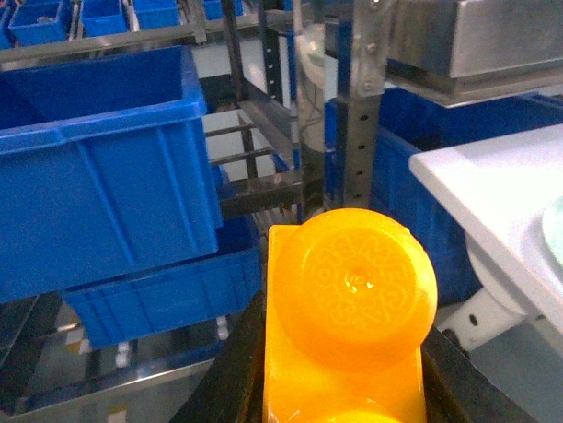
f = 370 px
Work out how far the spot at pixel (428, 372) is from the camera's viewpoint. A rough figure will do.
About 3 in from the camera.
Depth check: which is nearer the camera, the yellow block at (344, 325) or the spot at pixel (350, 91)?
Closer: the yellow block at (344, 325)
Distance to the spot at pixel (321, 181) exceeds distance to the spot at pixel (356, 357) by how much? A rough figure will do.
It's 20 in deeper.
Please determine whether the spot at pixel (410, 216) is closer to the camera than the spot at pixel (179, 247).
No
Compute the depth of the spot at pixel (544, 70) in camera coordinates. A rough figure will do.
It's 17 in away.
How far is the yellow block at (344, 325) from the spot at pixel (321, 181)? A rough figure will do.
I get 20 in.
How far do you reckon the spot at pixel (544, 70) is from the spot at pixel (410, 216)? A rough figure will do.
It's about 12 in.
